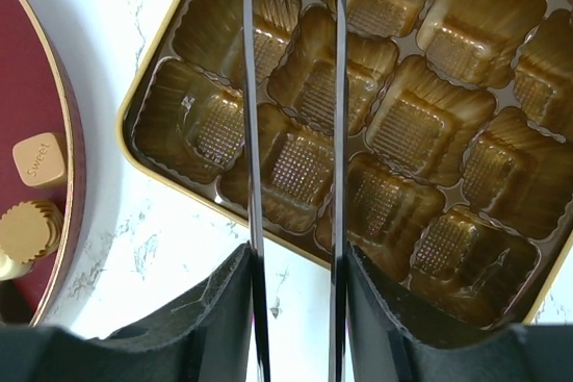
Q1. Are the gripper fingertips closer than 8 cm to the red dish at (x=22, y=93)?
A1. no

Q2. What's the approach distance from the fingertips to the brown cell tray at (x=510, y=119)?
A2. 5 cm

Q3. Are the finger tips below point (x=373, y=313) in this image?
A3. no

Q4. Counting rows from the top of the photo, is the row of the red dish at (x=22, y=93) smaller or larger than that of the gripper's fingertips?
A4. smaller

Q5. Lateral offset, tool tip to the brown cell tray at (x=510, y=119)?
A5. 9 cm to the right

